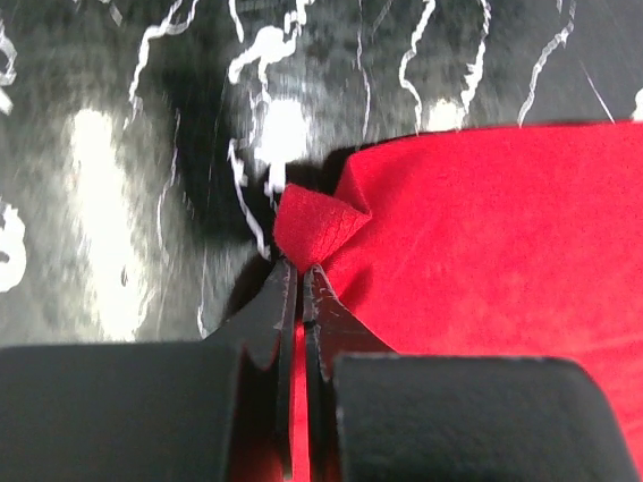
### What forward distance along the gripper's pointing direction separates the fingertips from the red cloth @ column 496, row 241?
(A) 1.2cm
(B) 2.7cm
B

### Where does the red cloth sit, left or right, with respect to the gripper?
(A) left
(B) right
B

